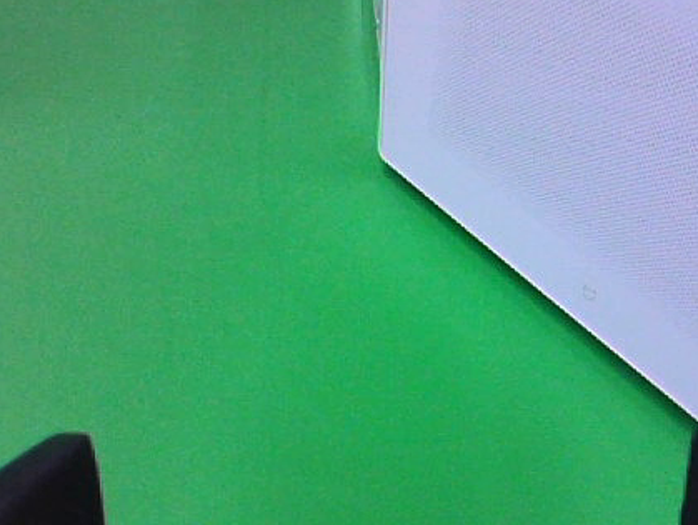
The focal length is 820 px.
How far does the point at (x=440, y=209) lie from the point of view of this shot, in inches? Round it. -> 20 inches.
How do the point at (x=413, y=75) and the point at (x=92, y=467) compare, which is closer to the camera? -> The point at (x=92, y=467).
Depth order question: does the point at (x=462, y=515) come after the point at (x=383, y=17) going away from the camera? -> No.
